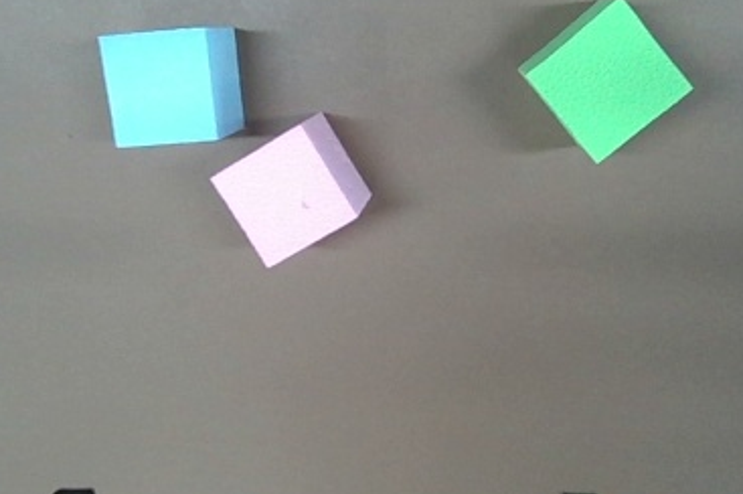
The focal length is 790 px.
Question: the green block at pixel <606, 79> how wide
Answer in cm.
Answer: Around 5.9 cm, I'd say.

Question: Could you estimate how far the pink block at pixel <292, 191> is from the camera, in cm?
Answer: Roughly 43.1 cm.

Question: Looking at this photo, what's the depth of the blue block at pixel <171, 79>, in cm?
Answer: The blue block at pixel <171, 79> sits about 42.3 cm away.

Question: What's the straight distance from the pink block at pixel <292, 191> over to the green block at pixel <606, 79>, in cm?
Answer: Roughly 17.5 cm in a straight line.

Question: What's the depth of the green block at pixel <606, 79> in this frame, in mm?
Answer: I'd say 398 mm.

